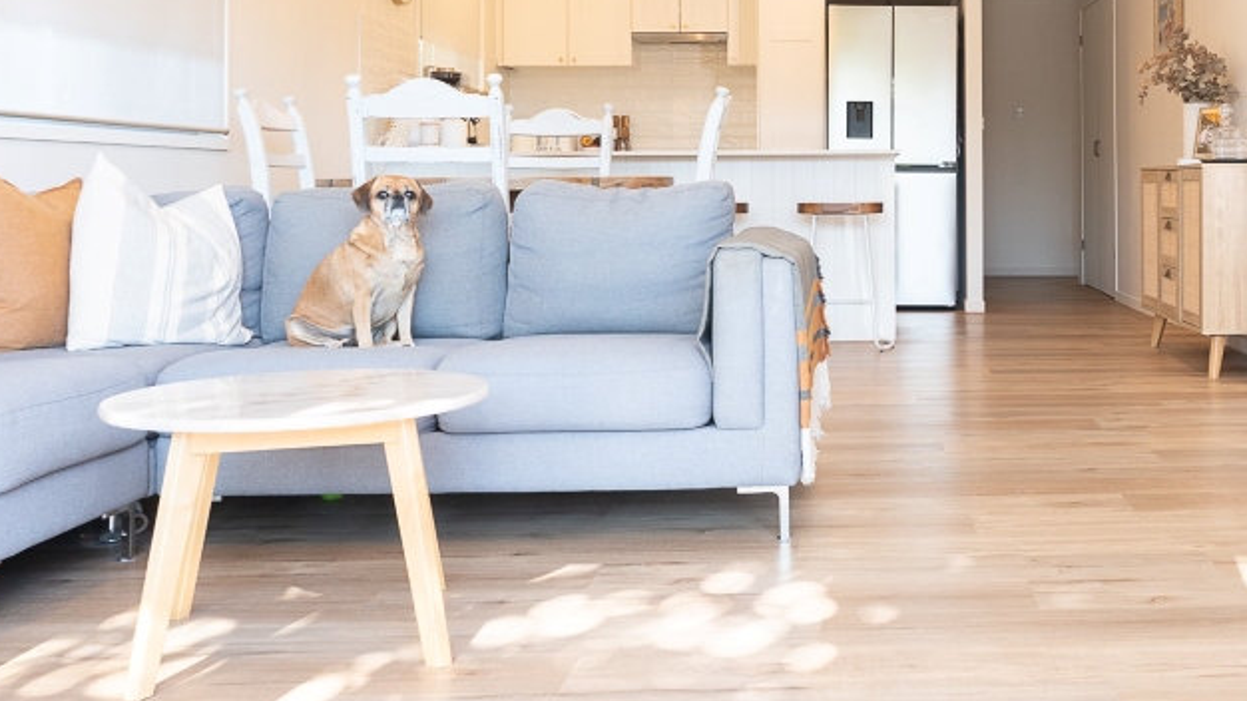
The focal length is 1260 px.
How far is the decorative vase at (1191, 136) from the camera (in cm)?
585.2
